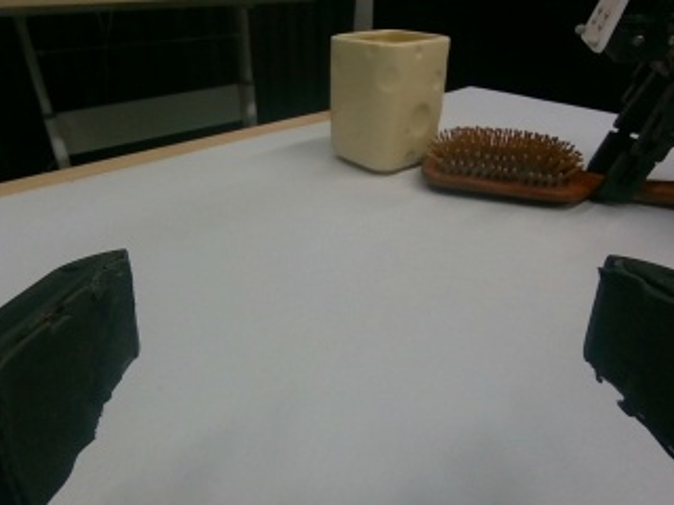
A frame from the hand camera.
[request] What's the distance to the hairbrush @ <546, 167> from the camera position? Answer in cm. Round it. Just the number.
[reply] 36
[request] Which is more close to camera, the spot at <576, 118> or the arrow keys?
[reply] Can't see any arrow keys.
[request] Between the cup @ <388, 97> and the spot at <350, 306>, what's the distance? Answer in cm. Round it. Just the number.
[reply] 20
